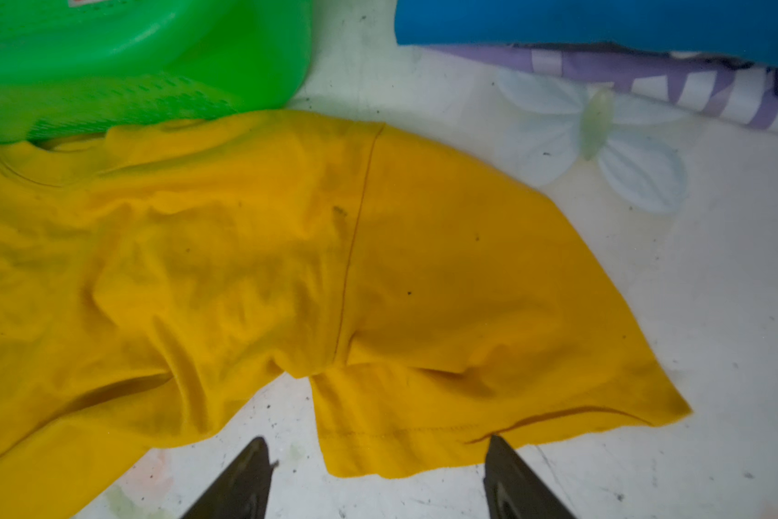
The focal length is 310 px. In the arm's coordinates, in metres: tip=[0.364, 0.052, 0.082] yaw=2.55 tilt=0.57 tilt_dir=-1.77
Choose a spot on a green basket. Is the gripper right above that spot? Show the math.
Green basket: at (65, 60)
Going straight down, the gripper lands at: (404, 388)
Error right in the image: about -0.088 m
Error up in the image: about 0.113 m
Image right, in the arm's axes = (cos(yaw), sin(yaw)) = (cos(2.55), sin(2.55)) = (-0.830, 0.558)
Image up, in the arm's axes = (-sin(yaw), cos(yaw)) = (-0.558, -0.830)
Move = error right * image right + error up * image up = -0.088 * (-0.830, 0.558) + 0.113 * (-0.558, -0.830) = (0.010, -0.143) m
New position = tip + move = (0.364, 0.052) + (0.010, -0.143) = (0.374, -0.091) m
Length of the move = sqrt(0.010^2 + (-0.143)^2) = 0.143 m
Lined up (within 0.02 m)? 0.143 >= 0.02, so no
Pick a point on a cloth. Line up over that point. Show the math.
Cloth: at (168, 263)
Going straight down, the gripper lands at: (404, 388)
Error right in the image: about -0.132 m
Error up in the image: about 0.063 m
Image right, in the arm's axes = (cos(yaw), sin(yaw)) = (cos(2.55), sin(2.55)) = (-0.830, 0.558)
Image up, in the arm's axes = (-sin(yaw), cos(yaw)) = (-0.558, -0.830)
Move = error right * image right + error up * image up = -0.132 * (-0.830, 0.558) + 0.063 * (-0.558, -0.830) = (0.074, -0.126) m
New position = tip + move = (0.364, 0.052) + (0.074, -0.126) = (0.438, -0.074) m
Length of the move = sqrt(0.074^2 + (-0.126)^2) = 0.146 m
Lined up before moving (within 0.02 m)? 0.146 >= 0.02, so no
